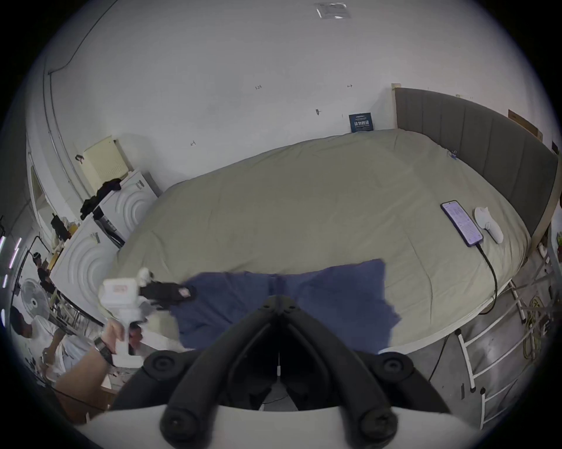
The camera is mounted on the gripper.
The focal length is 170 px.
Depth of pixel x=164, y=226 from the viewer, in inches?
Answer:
Roughly 29.0 in.
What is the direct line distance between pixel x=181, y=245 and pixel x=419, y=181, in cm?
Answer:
The distance is about 89.3 cm.
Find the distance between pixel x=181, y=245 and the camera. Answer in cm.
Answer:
56.1 cm.
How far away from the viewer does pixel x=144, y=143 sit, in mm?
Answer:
The camera is 1057 mm from pixel x=144, y=143.
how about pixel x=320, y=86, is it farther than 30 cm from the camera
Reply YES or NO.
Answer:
YES
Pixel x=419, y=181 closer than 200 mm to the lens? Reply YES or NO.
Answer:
NO
